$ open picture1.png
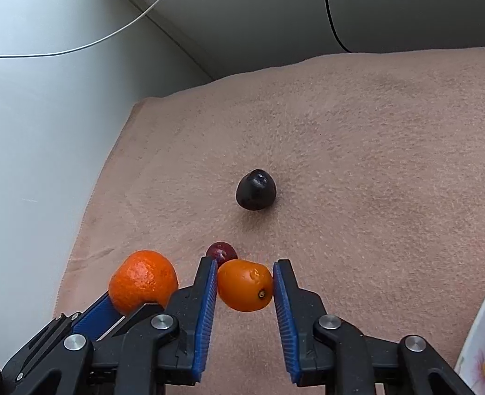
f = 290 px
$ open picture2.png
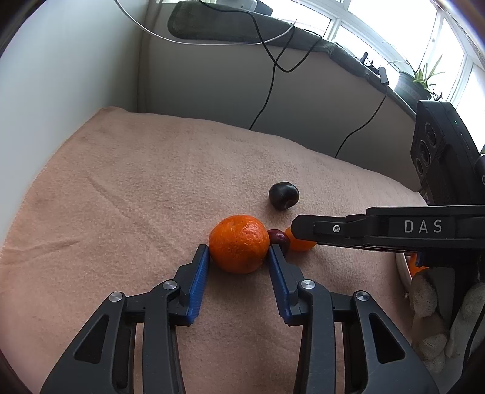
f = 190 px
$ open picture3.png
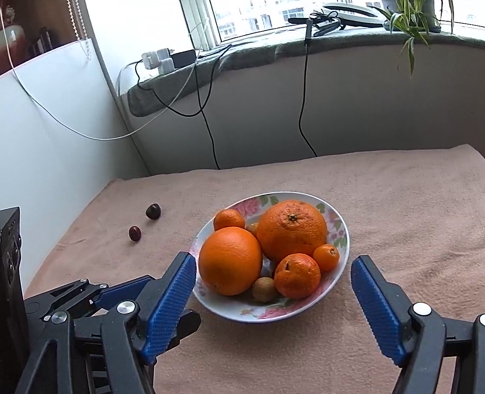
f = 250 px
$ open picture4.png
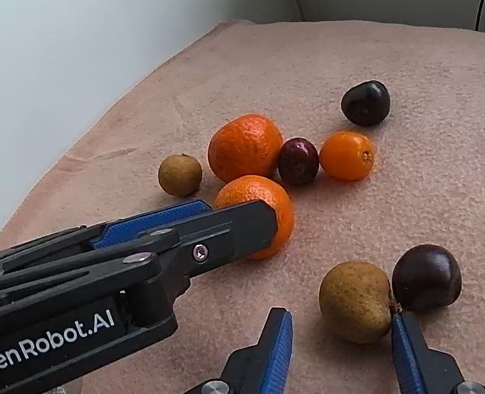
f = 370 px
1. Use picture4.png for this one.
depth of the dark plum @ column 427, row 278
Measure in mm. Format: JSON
{"estimate_mm": 111}
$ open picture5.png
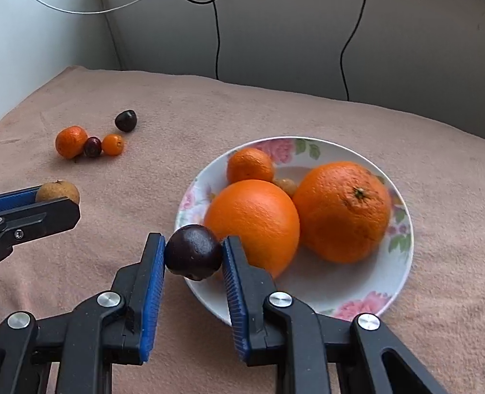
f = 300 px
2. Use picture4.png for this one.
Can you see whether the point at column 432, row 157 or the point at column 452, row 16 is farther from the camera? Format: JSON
{"estimate": "point at column 452, row 16"}
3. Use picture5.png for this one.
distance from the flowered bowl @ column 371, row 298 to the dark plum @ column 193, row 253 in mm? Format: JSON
{"estimate_mm": 131}
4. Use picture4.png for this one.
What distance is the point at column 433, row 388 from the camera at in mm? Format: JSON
{"estimate_mm": 68}
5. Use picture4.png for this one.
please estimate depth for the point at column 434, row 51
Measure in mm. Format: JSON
{"estimate_mm": 221}
